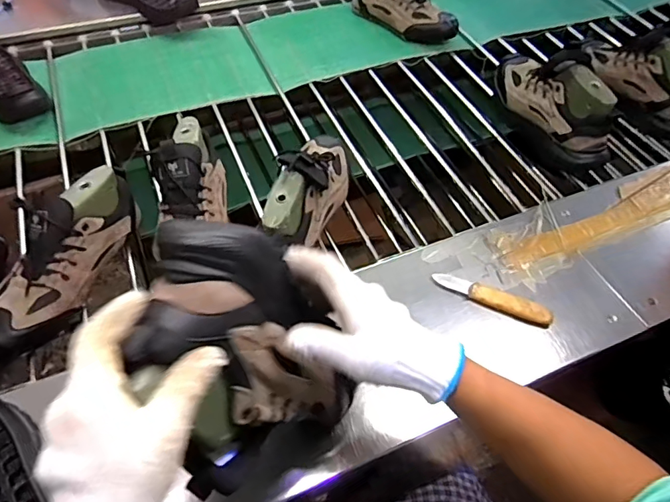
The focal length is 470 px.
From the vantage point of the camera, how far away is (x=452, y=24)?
41.57 inches

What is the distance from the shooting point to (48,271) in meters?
0.603

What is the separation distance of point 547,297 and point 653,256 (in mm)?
204

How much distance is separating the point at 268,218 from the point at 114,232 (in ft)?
0.762

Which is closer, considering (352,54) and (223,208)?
(223,208)

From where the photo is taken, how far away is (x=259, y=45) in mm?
1077

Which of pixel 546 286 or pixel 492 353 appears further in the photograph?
pixel 546 286

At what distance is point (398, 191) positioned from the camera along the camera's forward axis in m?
1.314

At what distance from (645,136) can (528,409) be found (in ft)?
2.540

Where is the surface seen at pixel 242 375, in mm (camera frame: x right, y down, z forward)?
(-73, 98, 371)

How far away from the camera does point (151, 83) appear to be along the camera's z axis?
973mm

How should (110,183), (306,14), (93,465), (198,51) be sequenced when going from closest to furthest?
(93,465), (110,183), (198,51), (306,14)

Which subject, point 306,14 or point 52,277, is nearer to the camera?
point 52,277

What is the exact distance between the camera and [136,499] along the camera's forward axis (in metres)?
0.280

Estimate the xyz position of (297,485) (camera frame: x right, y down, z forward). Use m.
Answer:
(-0.050, 0.314, 0.631)

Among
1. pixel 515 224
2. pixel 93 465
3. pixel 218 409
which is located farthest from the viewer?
pixel 515 224

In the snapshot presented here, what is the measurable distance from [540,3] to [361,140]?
0.639 m

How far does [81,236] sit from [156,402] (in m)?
0.406

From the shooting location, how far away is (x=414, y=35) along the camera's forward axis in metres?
1.082

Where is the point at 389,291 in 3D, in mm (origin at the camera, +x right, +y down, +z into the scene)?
(76, 57, 657)

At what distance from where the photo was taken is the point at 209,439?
0.369m

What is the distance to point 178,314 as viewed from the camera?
1.090ft

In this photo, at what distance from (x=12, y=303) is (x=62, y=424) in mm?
386
